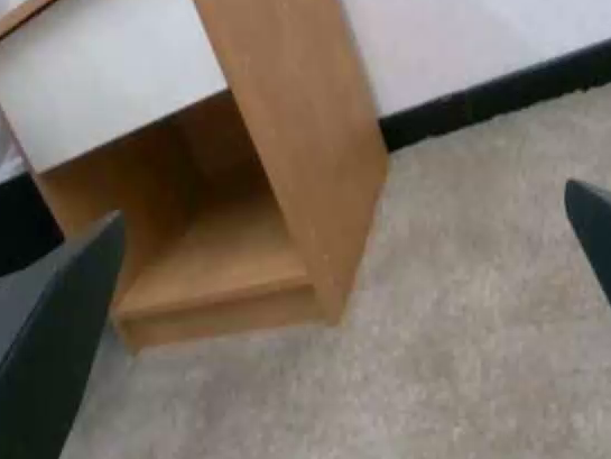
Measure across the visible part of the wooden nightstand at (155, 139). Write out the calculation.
Physical span ≈ 50.3 cm
Opposite edges: (39, 189), (359, 53)
Apparent span = √((359 - 39)² + (189 - 53)²) = 348 px
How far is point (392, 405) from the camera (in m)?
0.573
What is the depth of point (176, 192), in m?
1.024
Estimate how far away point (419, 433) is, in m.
0.534
